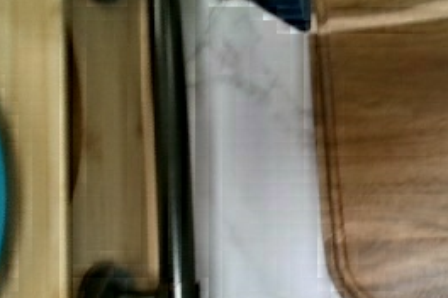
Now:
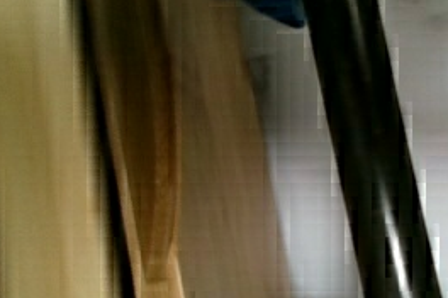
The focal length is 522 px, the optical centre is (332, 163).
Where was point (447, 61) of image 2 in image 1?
[281, 138]
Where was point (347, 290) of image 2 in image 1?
[210, 264]
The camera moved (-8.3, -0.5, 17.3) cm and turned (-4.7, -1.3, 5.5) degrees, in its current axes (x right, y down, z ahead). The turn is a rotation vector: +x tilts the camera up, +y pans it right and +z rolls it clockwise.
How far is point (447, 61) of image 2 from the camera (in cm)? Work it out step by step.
Match in image 1: (281, 138)
Lens distortion: small
Without the rotation = (281, 138) rotated by (4.7, 1.3, -5.5) degrees = (288, 99)
Parallax in x = 288 - 447 = -159 px
Pixels from centre = 288 - 332 = -44 px
Depth = (focal length · move right - pixels from centre · move ahead) / parallax = (522 · (-8.3) - (-44) · 17.3) / (-159) = (-4332.6 - (-761.2)) / (-159) = -3571.4 / (-159) = 22.5 cm
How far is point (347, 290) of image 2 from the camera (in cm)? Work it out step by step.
Match in image 1: (210, 264)
Lens distortion: small
Without the rotation = (210, 264) rotated by (4.7, 1.3, -5.5) degrees = (232, 230)
Parallax in x = 232 - 347 = -115 px
Pixels from centre = 232 - 332 = -100 px
Depth = (focal length · move right - pixels from centre · move ahead) / parallax = (522 · (-8.3) - (-100) · 17.3) / (-115) = (-4332.6 - (-1730)) / (-115) = -2602.6 / (-115) = 22.6 cm
